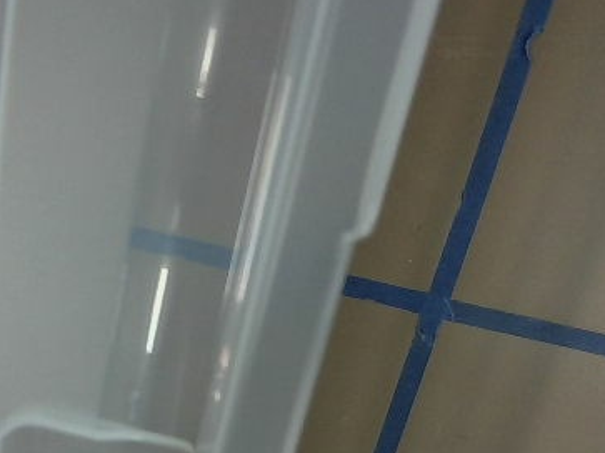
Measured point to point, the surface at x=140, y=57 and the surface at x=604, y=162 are 18.9 cm apart.
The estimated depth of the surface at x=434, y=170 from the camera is 32.0 cm.
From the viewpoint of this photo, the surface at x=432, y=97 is 31.1 cm away.
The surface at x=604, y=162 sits 32.0 cm from the camera.
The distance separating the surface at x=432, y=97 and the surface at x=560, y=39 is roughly 5.2 cm.
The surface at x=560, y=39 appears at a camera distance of 30.5 cm.
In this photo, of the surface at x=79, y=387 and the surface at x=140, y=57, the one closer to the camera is the surface at x=140, y=57.
